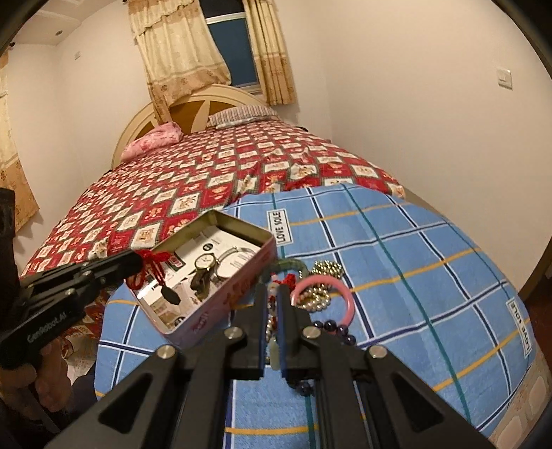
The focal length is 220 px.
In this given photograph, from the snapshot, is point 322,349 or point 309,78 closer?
point 322,349

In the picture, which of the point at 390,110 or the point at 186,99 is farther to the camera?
the point at 186,99

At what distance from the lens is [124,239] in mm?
467

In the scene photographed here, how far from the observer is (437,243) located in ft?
0.907

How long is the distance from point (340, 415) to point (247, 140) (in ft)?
4.082

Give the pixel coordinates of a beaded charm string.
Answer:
(271, 325)

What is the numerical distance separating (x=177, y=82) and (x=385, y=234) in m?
2.297

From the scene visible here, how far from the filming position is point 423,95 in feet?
3.071

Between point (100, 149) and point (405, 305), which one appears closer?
point (405, 305)

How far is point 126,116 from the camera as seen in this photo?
171.2 cm

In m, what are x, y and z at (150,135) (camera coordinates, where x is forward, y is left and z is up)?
(1.643, 1.154, 0.848)

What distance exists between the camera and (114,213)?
641 mm

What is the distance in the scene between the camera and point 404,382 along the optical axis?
4.4 centimetres

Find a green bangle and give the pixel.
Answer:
(289, 265)

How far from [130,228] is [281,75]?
2.130 metres

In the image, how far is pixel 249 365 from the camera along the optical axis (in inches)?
2.43

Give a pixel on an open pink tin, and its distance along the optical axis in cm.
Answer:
(245,223), 33.6 cm

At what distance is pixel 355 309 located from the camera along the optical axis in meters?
0.233

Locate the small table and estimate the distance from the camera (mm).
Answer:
(416,260), 265 mm

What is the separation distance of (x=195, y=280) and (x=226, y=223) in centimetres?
12.8

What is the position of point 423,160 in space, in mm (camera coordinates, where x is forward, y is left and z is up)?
(1154, -988, 438)

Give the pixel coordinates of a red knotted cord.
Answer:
(154, 263)

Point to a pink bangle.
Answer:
[346,295]
